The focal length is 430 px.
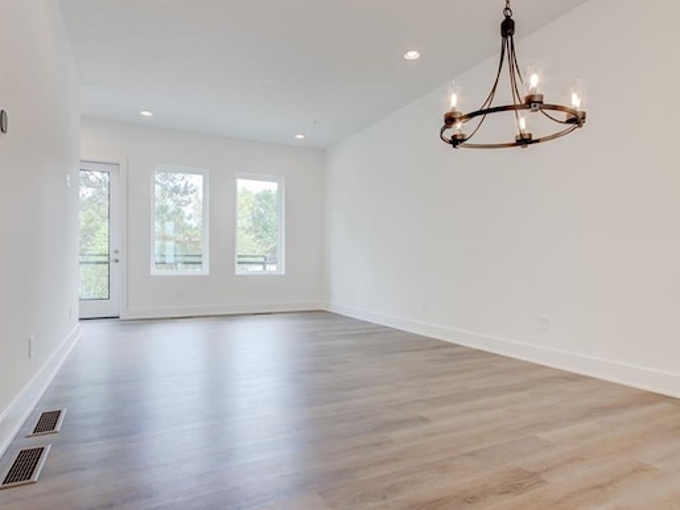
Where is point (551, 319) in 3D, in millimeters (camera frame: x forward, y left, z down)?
(3853, -1908, 577)

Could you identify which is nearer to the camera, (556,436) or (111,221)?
(556,436)

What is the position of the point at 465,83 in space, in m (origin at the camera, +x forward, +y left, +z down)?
(4.74, -1.39, -1.89)

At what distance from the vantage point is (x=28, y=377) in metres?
2.74

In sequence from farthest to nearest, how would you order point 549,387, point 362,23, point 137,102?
point 137,102, point 362,23, point 549,387

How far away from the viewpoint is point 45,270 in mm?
3281

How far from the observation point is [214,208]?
24.1ft

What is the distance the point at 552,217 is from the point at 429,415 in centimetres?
228

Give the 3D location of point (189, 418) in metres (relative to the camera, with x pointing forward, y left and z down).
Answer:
(2.56, 0.88, 0.96)

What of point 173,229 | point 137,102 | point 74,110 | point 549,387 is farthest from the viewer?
point 173,229

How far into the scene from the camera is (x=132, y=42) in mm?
4162

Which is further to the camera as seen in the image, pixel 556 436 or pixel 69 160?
pixel 69 160

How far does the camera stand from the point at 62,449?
2137 millimetres

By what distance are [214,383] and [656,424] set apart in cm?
290

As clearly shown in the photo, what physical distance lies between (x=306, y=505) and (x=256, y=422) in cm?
91

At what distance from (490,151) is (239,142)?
4.64m

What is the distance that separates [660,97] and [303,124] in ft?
15.4

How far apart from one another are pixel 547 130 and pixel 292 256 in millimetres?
5125

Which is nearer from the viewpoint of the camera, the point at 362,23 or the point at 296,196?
the point at 362,23

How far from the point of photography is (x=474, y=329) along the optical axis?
4.67 meters

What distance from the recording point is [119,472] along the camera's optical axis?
6.23 ft

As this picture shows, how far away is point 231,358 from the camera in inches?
162

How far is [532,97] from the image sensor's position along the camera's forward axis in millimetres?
2036
